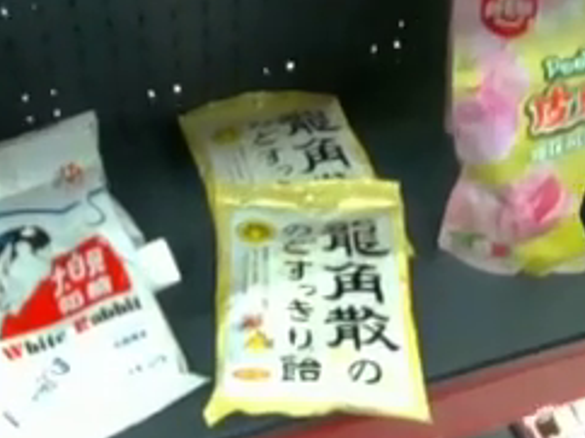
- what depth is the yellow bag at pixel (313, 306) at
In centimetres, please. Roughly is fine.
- Its depth is about 51 cm.
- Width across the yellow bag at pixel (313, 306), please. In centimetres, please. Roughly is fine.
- I'd put it at 12 cm.
